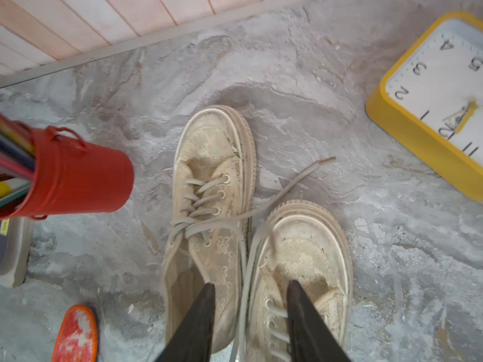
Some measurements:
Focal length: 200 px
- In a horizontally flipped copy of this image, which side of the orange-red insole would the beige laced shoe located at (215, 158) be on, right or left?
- left
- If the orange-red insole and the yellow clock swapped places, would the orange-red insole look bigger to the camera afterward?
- yes
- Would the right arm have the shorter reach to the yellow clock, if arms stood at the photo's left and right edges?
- yes
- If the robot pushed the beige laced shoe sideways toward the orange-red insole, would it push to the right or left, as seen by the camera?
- left
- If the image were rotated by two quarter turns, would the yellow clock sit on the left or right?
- left
